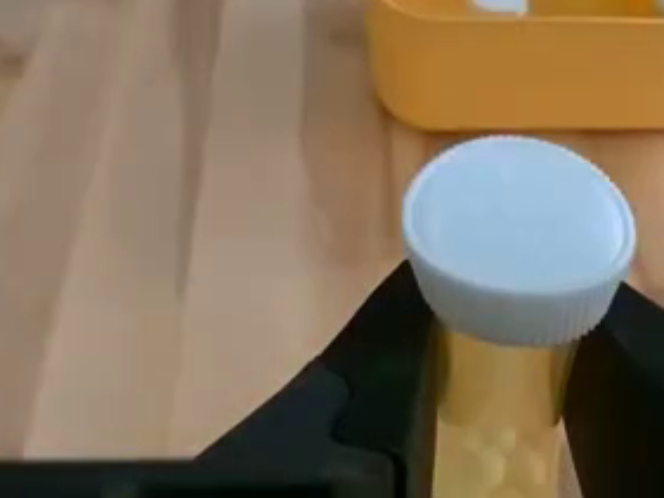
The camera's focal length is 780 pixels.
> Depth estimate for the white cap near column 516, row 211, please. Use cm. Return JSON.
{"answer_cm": 8}
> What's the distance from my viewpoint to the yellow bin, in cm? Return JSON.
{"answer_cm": 33}
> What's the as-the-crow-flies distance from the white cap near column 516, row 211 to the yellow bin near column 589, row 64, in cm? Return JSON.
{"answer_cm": 26}
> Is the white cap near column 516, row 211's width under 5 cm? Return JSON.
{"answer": true}
